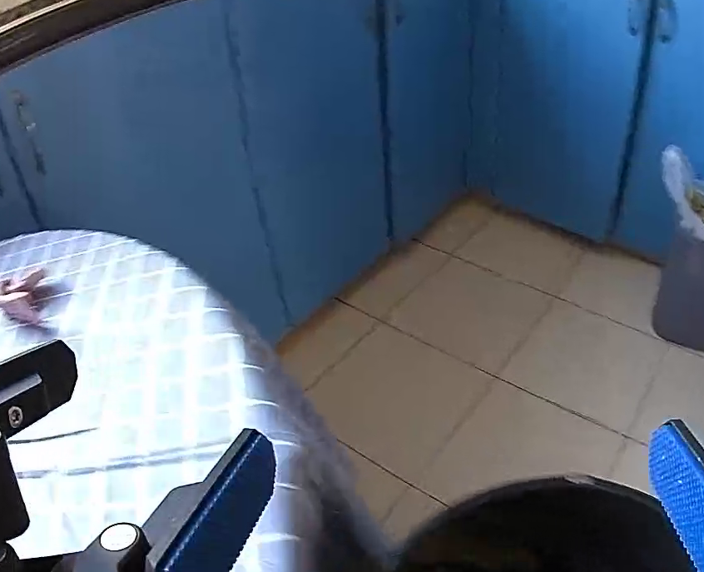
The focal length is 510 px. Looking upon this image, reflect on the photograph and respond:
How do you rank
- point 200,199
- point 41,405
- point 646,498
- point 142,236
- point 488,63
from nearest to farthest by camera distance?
point 41,405 < point 646,498 < point 142,236 < point 200,199 < point 488,63

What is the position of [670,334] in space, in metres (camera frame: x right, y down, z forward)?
(0.720, 0.113, 1.001)

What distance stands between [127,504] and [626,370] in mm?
1025

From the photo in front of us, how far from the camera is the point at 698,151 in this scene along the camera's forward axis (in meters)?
0.941

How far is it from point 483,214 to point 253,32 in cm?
92.1

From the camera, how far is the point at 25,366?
0.119 meters

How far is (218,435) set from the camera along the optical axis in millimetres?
246

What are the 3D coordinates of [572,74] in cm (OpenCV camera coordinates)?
(50.6, -51.2, 106.0)

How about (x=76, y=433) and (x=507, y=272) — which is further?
(x=507, y=272)

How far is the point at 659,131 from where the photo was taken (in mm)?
986

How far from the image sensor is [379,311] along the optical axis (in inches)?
46.94

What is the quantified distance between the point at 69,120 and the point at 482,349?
0.897 metres

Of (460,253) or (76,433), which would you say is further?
(460,253)

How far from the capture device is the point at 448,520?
264mm

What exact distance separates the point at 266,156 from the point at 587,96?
760mm

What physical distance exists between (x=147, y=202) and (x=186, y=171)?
8.2cm

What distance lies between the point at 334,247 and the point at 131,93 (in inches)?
23.66

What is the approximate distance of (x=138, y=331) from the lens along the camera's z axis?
0.313 m

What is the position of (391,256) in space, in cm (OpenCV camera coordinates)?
(10.4, -7.9, 134.8)

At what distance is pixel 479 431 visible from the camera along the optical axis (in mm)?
911

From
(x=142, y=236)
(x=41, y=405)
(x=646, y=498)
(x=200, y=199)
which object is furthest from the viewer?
(x=200, y=199)

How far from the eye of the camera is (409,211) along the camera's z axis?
1.304 meters

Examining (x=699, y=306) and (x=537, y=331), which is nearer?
(x=699, y=306)
